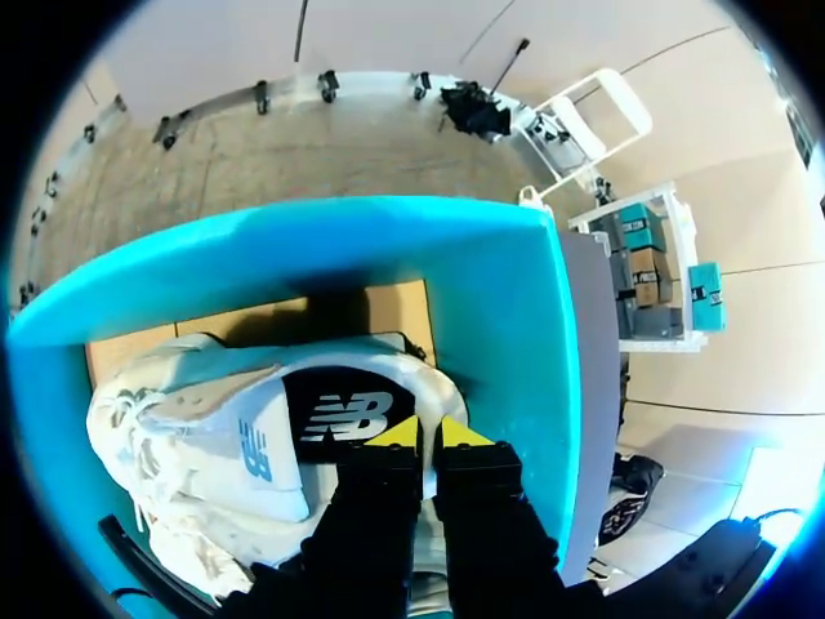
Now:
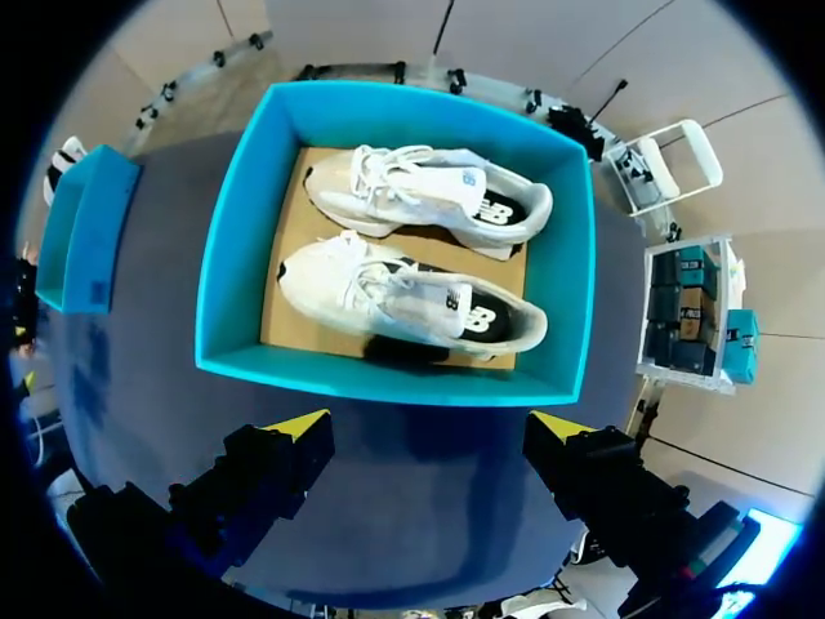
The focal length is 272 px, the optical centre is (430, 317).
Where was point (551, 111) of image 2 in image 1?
[443, 92]
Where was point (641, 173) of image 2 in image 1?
[556, 135]
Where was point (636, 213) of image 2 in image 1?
[558, 183]
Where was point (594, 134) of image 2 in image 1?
[498, 106]
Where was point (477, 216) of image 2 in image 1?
[327, 438]
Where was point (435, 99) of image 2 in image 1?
[93, 290]
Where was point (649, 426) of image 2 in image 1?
[624, 390]
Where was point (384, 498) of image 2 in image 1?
out of view
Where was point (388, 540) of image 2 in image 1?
out of view
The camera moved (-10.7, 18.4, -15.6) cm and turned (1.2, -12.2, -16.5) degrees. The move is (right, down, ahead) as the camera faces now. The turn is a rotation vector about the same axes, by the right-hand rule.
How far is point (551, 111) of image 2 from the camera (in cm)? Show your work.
Same point in image 1: (443, 92)
Lens distortion: too large to triangulate
Depth by eye: about 121.7 cm
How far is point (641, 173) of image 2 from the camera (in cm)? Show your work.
Same point in image 1: (556, 135)
Lens distortion: too large to triangulate
Depth by eye: about 139.1 cm
